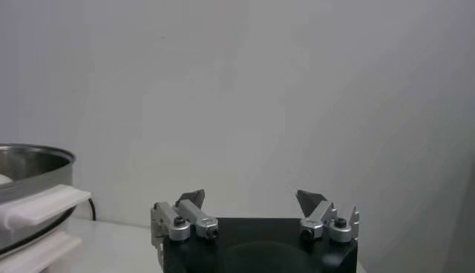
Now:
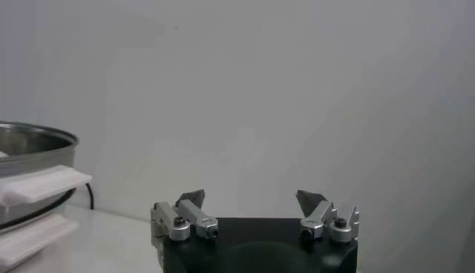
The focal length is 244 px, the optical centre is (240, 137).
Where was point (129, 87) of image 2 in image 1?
[122, 99]
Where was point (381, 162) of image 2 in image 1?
[372, 156]
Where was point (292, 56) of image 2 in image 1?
[279, 58]
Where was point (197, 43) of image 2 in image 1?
[185, 51]
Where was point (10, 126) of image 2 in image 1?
[8, 148]
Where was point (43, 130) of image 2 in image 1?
[40, 150]
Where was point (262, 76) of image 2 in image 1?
[251, 80]
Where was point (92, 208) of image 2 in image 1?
[94, 220]
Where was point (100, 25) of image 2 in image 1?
[89, 39]
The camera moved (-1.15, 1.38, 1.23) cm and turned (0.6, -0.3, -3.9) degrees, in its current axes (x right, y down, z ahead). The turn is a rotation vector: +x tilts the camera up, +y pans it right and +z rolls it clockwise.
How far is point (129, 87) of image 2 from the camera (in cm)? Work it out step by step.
In image 1: (122, 99)
Lens distortion: small
Without the rotation = (122, 99) rotated by (-0.6, 0.3, 3.9) degrees = (127, 94)
Disparity in y = 94 - 87 = 7 px, too small to triangulate
Estimated depth ≈ 57.8 cm
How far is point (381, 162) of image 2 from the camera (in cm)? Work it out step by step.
In image 1: (372, 156)
Lens distortion: small
Without the rotation = (372, 156) rotated by (-0.6, 0.3, 3.9) degrees = (372, 168)
Disparity in x = 372 - 381 = -9 px, too small to triangulate
Estimated depth ≈ 52.1 cm
